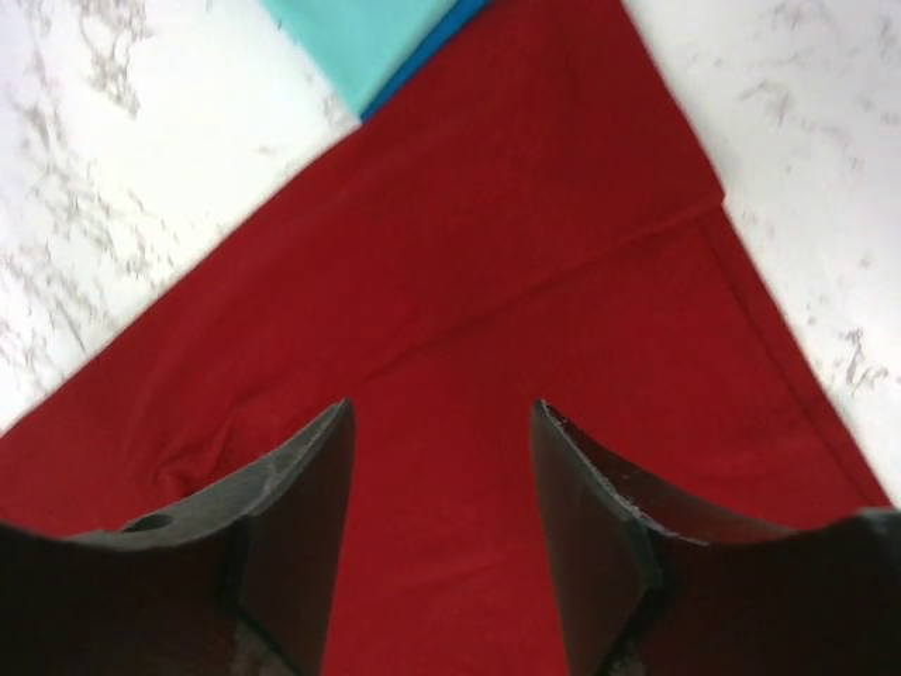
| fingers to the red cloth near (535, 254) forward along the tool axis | 12.4 centimeters |
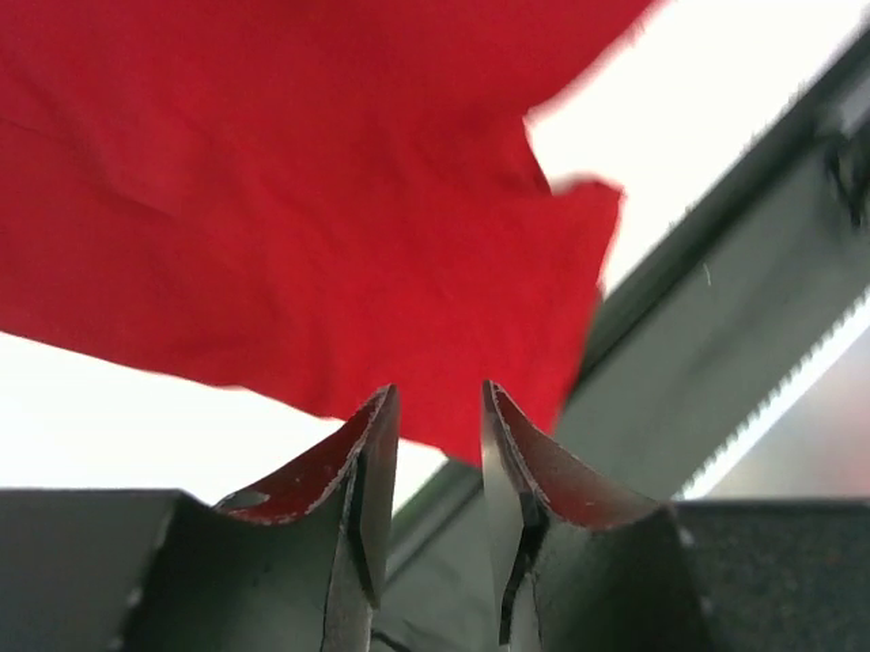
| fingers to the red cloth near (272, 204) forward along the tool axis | 13.9 centimeters |
